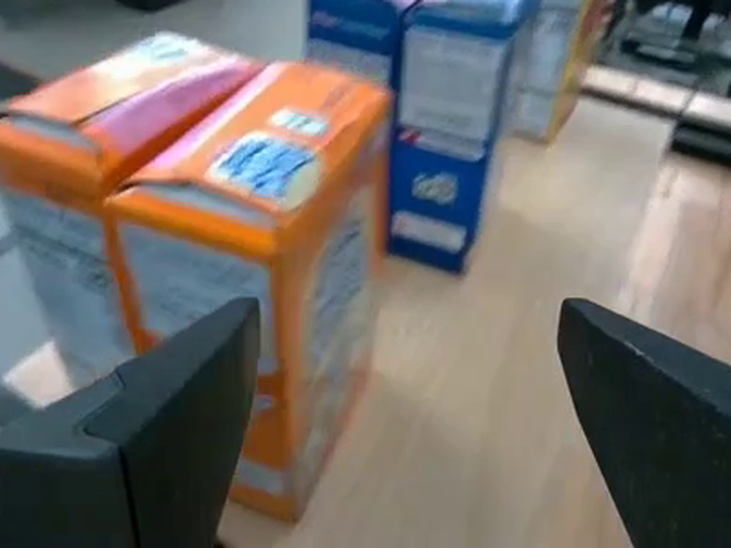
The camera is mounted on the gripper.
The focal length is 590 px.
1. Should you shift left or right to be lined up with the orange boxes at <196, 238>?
Hmm, left.
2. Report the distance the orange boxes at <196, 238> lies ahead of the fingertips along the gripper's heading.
Approximately 0.021m.
